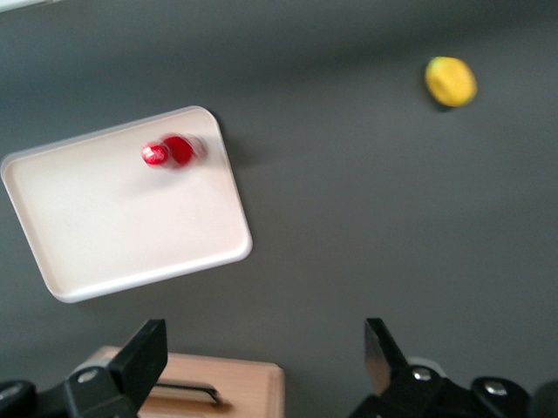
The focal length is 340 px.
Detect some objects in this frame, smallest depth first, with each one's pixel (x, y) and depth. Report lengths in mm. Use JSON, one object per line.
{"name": "red bottle", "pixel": [174, 151], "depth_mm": 459}
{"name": "yellow lemon", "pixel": [450, 81], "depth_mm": 515}
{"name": "white tray", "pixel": [95, 219], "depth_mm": 578}

